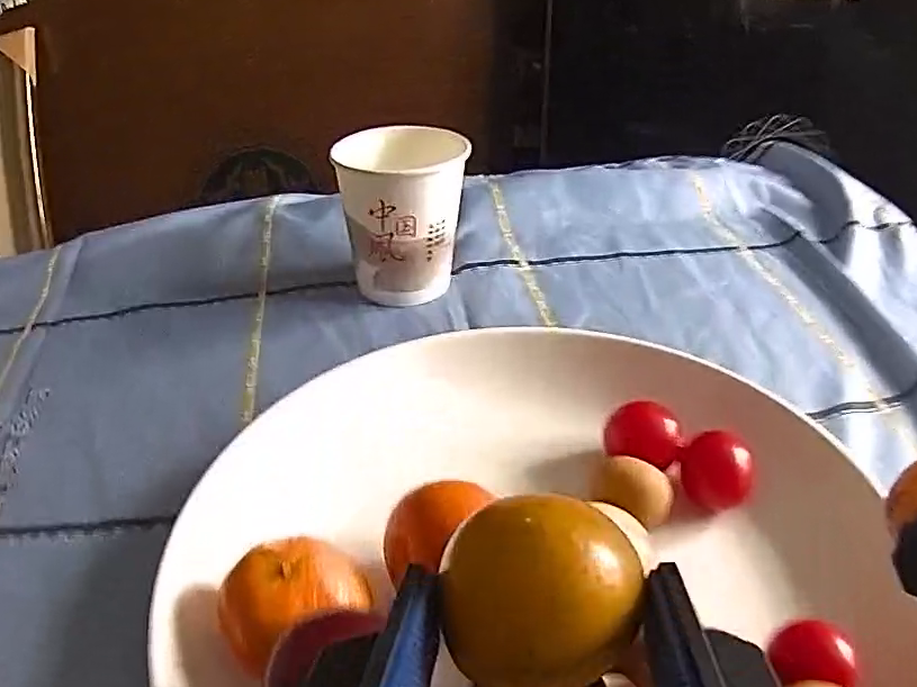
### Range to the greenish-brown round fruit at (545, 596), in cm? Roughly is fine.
11

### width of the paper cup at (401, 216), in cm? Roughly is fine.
6

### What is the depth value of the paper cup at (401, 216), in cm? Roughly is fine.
33

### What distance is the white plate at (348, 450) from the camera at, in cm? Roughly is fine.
26

